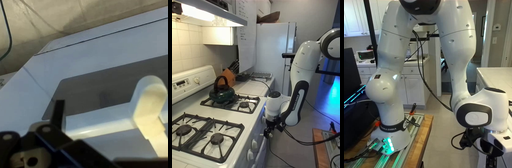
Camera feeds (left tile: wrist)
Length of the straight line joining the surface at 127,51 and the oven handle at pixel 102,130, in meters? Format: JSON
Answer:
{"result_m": 0.33}
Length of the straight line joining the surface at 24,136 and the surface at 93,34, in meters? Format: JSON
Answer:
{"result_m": 0.68}
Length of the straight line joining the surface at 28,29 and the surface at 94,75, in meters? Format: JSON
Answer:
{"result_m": 0.68}
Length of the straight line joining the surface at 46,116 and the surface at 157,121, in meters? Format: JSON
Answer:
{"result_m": 0.24}
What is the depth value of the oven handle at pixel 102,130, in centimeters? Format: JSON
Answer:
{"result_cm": 21}
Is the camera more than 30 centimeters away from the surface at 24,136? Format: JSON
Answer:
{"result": false}
